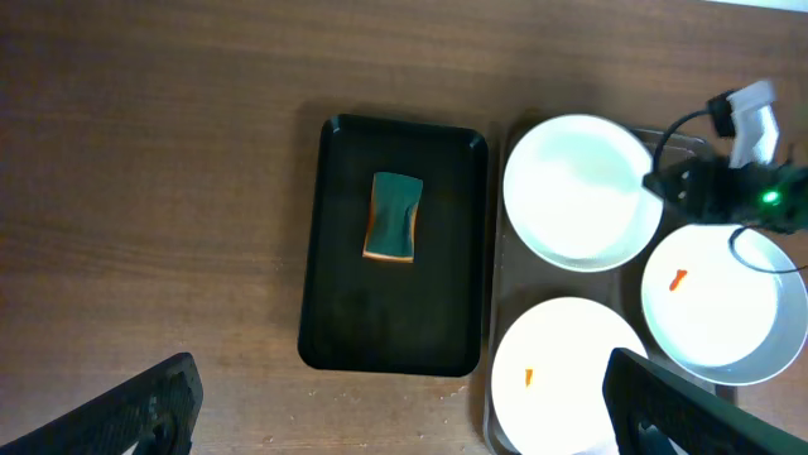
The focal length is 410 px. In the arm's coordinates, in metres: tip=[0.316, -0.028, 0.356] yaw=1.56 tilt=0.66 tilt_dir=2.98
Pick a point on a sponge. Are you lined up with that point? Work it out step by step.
Sponge: at (397, 188)
Going straight down, the gripper lands at: (365, 321)
Gap right in the picture ~ 0.029 m
Gap up in the picture ~ 0.144 m
Picture right, in the arm's axes = (cos(yaw), sin(yaw)) = (cos(1.56), sin(1.56)) = (0.011, 1.000)
Picture up, in the arm's axes = (-sin(yaw), cos(yaw)) = (-1.000, 0.011)
Move = gap right * picture right + gap up * picture up = 0.029 * (0.011, 1.000) + 0.144 * (-1.000, 0.011) = (-0.144, 0.031) m
Target = tip + move = (0.316, -0.028) + (-0.144, 0.031) = (0.172, 0.003) m
Distance to move = sqrt((-0.144)**2 + 0.031**2) = 0.147 m
Lined up (within 0.02 m)? 0.147 >= 0.02, so no
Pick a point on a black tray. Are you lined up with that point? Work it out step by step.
Black tray: at (392, 317)
Going straight down, the gripper lands at: (365, 321)
Gap right in the picture ~ 0.029 m
Gap up in the picture ~ 0.004 m
Picture right, in the arm's axes = (cos(yaw), sin(yaw)) = (cos(1.56), sin(1.56)) = (0.011, 1.000)
Picture up, in the arm's axes = (-sin(yaw), cos(yaw)) = (-1.000, 0.011)
Move = gap right * picture right + gap up * picture up = 0.029 * (0.011, 1.000) + 0.004 * (-1.000, 0.011) = (-0.004, 0.029) m
Target = tip + move = (0.316, -0.028) + (-0.004, 0.029) = (0.312, 0.001) m
Distance to move = sqrt((-0.004)**2 + 0.029**2) = 0.029 m
Lined up (within 0.02 m)? 0.029 >= 0.02, so no
